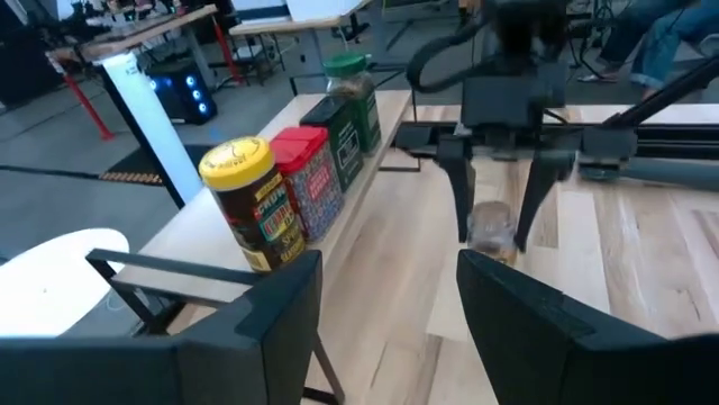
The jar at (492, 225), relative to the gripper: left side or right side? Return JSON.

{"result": "right"}

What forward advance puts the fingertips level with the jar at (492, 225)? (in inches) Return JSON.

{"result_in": 7.3}

